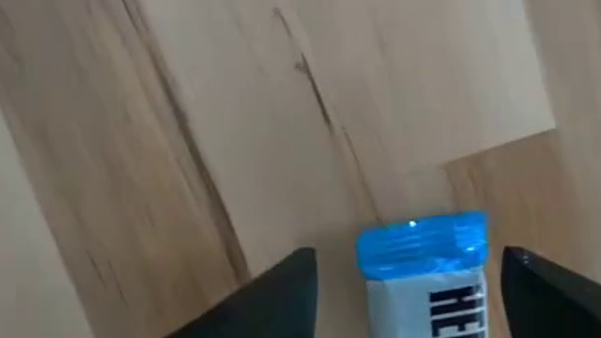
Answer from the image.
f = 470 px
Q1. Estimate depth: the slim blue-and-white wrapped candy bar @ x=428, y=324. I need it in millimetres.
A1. 110 millimetres

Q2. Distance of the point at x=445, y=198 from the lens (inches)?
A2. 4.7 inches

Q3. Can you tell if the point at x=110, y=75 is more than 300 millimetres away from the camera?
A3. no

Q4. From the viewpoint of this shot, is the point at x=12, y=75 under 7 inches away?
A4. yes

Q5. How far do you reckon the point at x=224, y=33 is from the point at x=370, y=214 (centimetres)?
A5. 5.8 centimetres

